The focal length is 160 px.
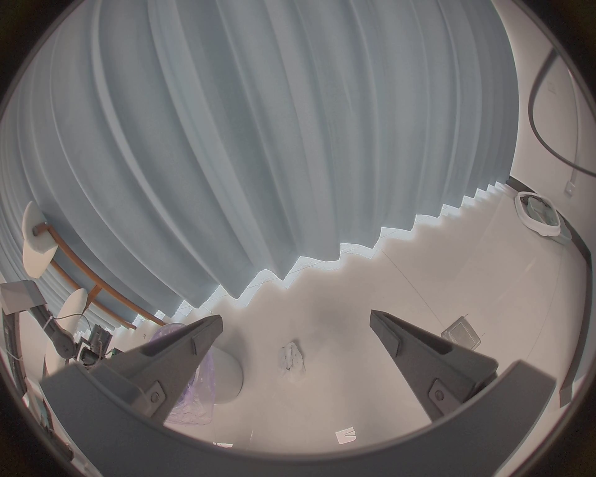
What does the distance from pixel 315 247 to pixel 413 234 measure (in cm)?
49.4

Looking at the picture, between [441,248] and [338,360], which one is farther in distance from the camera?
[441,248]

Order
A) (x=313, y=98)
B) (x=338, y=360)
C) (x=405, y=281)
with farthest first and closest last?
(x=405, y=281) → (x=338, y=360) → (x=313, y=98)

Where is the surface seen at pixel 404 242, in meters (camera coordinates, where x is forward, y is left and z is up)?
(0.660, -0.495, -0.015)

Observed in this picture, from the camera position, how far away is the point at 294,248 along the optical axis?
0.67 metres

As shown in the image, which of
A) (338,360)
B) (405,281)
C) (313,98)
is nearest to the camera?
(313,98)

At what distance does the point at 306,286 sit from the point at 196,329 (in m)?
0.59

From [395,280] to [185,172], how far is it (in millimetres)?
785

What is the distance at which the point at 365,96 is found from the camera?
12.22 inches

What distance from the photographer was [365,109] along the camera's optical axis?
33.3cm

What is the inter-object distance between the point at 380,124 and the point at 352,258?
51.7cm

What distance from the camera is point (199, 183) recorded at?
407mm

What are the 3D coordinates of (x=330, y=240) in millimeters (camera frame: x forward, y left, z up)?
(584, -121, -5)

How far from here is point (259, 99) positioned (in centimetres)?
31.7

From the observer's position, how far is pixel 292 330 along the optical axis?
20.12 inches

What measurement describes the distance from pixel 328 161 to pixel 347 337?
0.53m

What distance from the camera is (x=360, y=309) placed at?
0.51 m

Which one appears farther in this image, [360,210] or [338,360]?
[360,210]

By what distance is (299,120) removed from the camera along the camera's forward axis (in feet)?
1.07

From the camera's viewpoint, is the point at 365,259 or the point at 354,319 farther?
the point at 365,259

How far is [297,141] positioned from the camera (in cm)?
37.0

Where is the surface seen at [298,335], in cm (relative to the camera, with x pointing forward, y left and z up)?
(49.5, -0.3, -32.7)

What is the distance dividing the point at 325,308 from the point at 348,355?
18.0 cm
